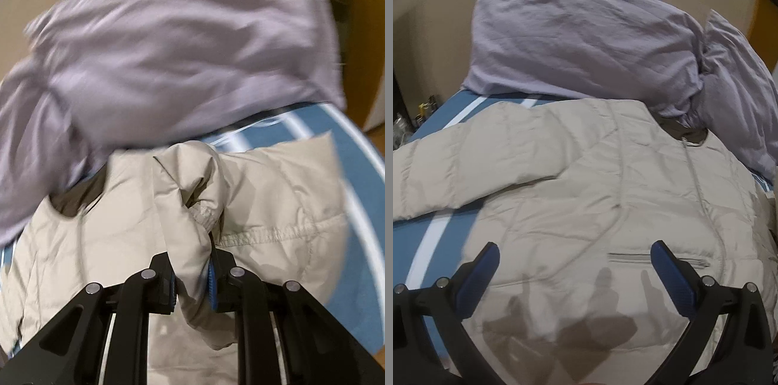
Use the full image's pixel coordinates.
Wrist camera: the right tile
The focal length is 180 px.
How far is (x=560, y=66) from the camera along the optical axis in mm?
320

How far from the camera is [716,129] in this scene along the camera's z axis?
1.248ft

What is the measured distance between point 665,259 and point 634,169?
18.4 centimetres

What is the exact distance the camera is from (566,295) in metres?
0.139

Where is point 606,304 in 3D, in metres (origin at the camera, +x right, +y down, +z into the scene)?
(0.019, 0.097, 0.135)

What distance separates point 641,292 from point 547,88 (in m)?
0.414

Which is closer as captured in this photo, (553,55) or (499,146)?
(499,146)

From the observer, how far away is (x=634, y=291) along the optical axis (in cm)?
14.4

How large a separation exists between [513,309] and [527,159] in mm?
165

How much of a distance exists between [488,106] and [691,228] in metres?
0.366

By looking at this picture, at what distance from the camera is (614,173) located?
0.247 metres

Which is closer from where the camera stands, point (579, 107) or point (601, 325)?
point (601, 325)

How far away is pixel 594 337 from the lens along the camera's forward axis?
0.395 ft

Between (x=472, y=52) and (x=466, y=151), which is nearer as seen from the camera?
(x=466, y=151)

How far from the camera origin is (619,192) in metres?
0.228

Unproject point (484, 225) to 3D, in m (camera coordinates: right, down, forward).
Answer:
(-0.109, 0.036, 0.175)

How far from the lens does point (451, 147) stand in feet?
0.744
